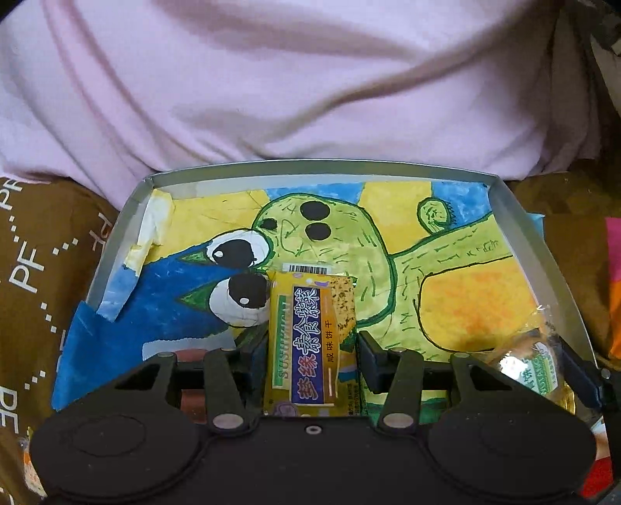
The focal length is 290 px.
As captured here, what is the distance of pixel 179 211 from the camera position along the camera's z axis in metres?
0.246

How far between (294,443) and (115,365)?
169 mm

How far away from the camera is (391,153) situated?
246mm

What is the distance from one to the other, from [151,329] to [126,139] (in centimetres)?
16.8

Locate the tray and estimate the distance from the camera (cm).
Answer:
(551, 279), 18.2 cm

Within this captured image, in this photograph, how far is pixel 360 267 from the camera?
216 millimetres

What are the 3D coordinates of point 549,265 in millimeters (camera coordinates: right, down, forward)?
(199, -3, 186)

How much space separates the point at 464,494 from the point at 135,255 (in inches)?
9.77

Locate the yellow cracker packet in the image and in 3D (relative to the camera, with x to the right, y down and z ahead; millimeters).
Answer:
(310, 341), at (-2, 37, 144)

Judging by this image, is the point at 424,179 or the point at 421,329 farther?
the point at 424,179

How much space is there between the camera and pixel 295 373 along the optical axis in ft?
0.447

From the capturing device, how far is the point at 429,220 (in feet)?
0.805

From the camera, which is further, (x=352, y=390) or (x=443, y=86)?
(x=443, y=86)

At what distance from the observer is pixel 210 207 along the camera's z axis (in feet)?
0.817

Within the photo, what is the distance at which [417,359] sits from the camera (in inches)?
3.71

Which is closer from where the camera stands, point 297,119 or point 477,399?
point 477,399

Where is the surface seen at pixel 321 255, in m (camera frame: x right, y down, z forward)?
(0.005, -0.010, 0.222)

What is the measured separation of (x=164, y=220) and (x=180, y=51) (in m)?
0.153

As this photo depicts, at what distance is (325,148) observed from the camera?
0.788ft
